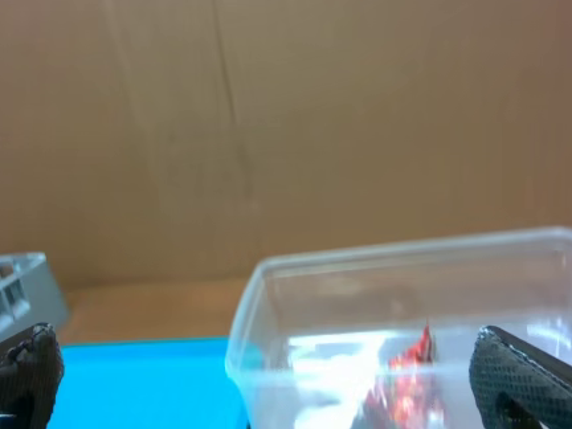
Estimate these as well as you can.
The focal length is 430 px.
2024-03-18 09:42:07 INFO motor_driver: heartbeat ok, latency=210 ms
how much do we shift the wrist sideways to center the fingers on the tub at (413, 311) Close to 16.1 cm right.
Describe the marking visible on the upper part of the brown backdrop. a thin, dark, roughly vertical line
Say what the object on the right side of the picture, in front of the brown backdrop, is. It is a clear plastic container with a red and white item inside.
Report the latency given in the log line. 210 ms
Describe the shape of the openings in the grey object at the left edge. roughly rectangular slots
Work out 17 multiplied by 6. 102
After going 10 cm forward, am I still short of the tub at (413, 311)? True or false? true
